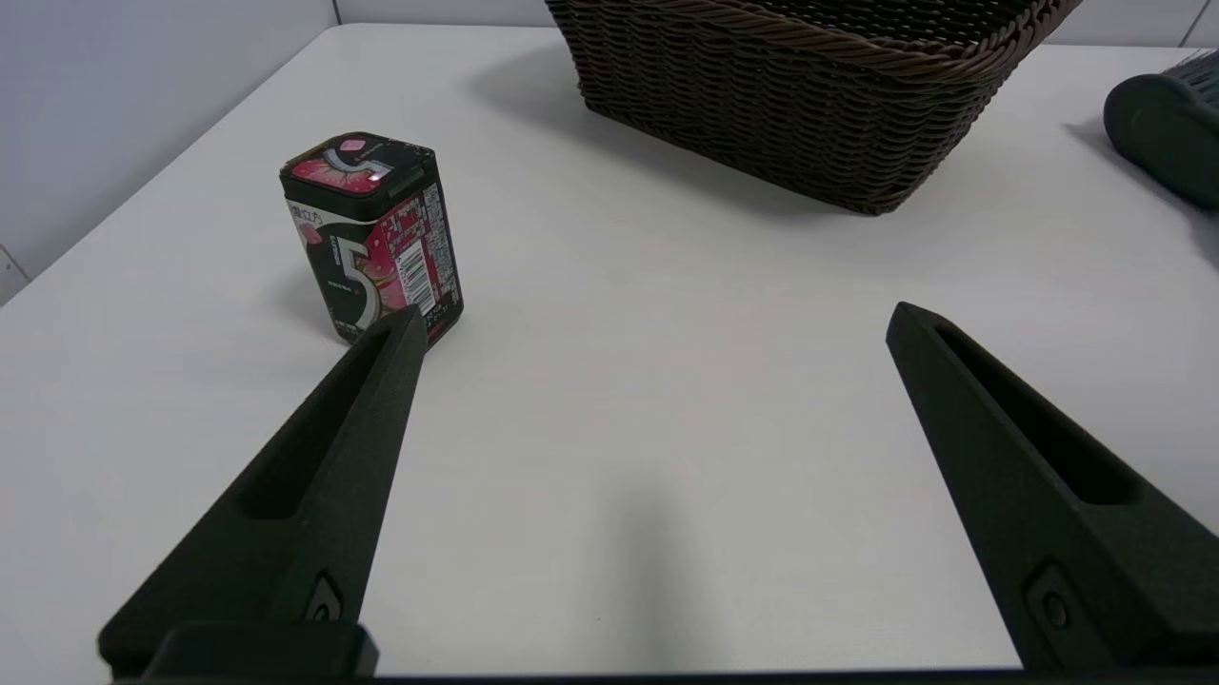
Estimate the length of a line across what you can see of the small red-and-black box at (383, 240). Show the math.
Physical size ≈ 5.2 cm
Opposite edges: (308, 257), (448, 226)
Apparent size = √((448 - 308)² + (257 - 226)²) = 143 px
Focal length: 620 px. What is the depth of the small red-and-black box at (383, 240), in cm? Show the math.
Distance = focal length · physical size / apparent size = 620 · 5.2 / 143 = 22.5 cm
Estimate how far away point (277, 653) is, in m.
0.06
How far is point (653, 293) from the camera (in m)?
0.29
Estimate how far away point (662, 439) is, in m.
0.23
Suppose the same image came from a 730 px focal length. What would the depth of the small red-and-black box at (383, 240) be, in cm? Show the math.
Distance = focal length · physical size / apparent size = 730 · 5.2 / 143 = 26.5 cm
